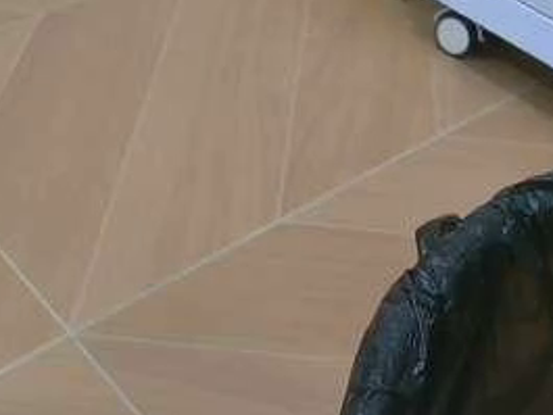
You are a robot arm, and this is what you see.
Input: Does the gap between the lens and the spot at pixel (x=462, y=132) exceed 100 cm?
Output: No.
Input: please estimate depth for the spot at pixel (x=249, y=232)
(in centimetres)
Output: 69.0 cm, roughly.
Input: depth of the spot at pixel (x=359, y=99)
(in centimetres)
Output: Maybe 83.8 cm.
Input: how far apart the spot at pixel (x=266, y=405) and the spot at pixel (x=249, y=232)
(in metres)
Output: It comes to 0.172 m.
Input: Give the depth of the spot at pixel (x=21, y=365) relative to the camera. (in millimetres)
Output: It's about 581 mm away.
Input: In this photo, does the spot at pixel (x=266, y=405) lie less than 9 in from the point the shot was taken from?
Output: No.
